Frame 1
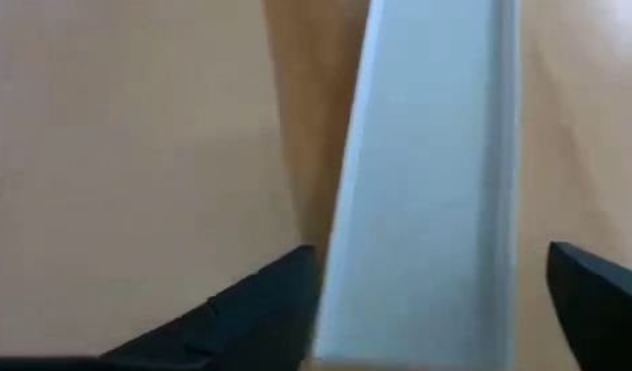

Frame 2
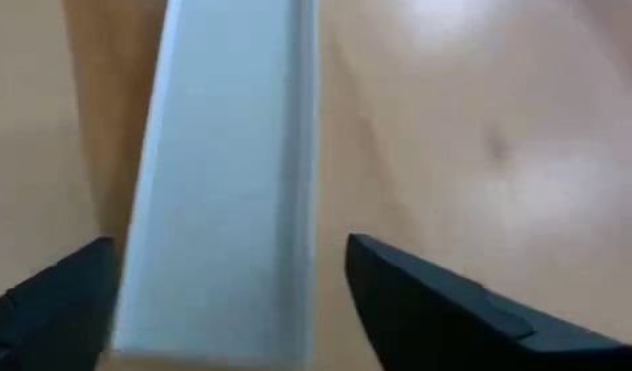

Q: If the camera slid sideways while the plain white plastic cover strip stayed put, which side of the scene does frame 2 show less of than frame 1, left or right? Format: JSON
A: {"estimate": "left"}
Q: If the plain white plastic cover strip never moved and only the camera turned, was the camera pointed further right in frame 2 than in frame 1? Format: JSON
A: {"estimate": "yes"}
